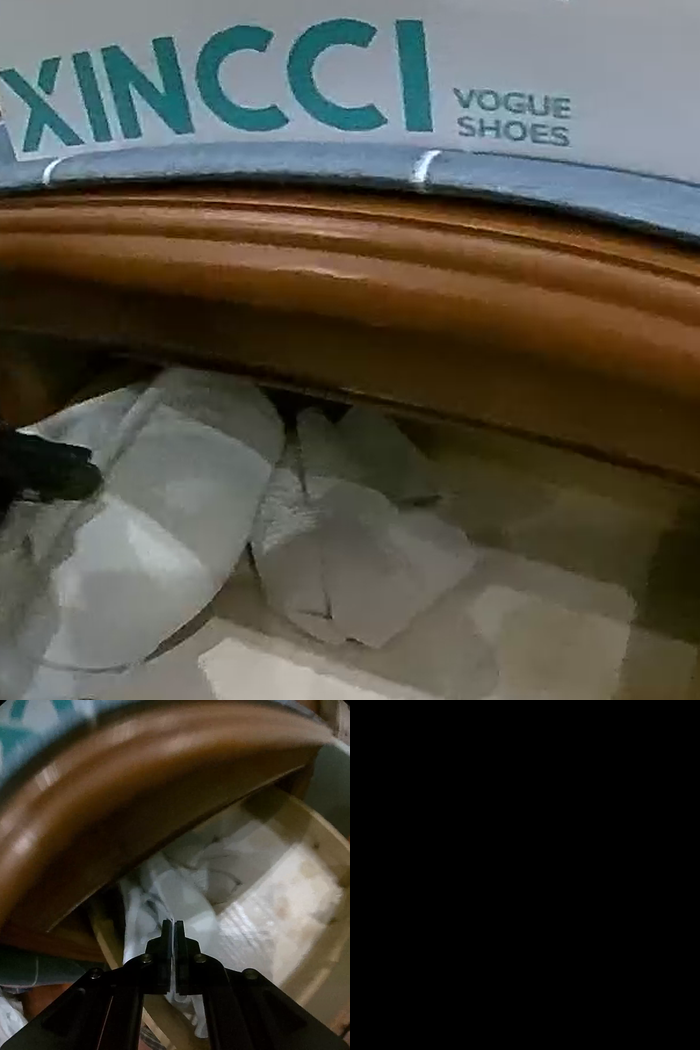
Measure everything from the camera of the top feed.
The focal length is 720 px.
Out of point (x=1, y=335) and point (x=641, y=228), closest to the camera is point (x=641, y=228).
Out of point (x=558, y=382) and point (x=140, y=547), closest to the camera is point (x=558, y=382).
Out of point (x=616, y=189) and point (x=593, y=666), closest to the camera is point (x=616, y=189).
The distance from the camera to point (x=408, y=677) is 30.2 centimetres.
